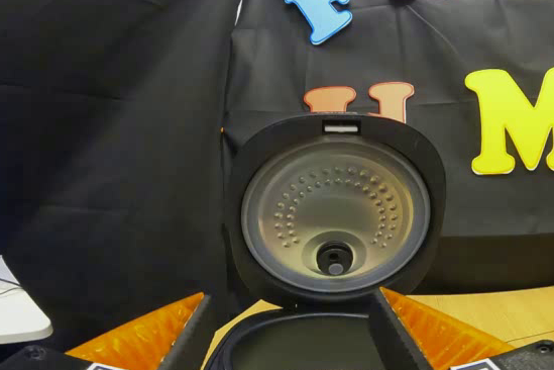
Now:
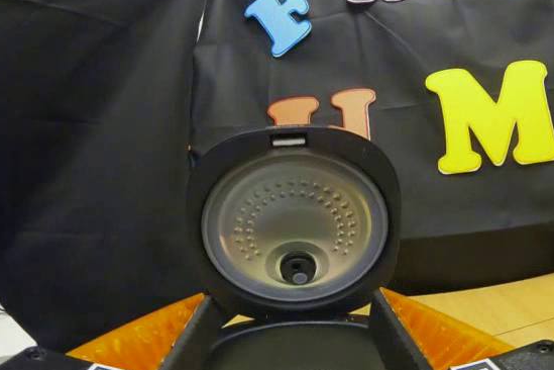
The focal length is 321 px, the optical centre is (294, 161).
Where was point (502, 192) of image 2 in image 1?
[533, 197]
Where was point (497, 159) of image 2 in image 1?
[531, 163]
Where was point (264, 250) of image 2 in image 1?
[303, 238]
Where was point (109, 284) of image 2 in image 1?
[129, 263]
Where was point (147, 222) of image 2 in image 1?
[174, 203]
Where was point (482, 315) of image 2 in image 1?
[500, 321]
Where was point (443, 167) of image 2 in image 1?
[476, 167]
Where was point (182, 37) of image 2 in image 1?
[220, 20]
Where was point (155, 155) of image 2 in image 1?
[187, 136]
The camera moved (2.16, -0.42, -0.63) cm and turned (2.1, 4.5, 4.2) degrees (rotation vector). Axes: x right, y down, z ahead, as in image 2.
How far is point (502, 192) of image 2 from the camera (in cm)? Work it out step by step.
Same point in image 1: (533, 197)
Lens distortion: too large to triangulate
Estimated depth ≈ 63.9 cm
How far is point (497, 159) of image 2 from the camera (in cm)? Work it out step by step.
Same point in image 1: (531, 163)
Lens distortion: too large to triangulate
Estimated depth ≈ 65.0 cm
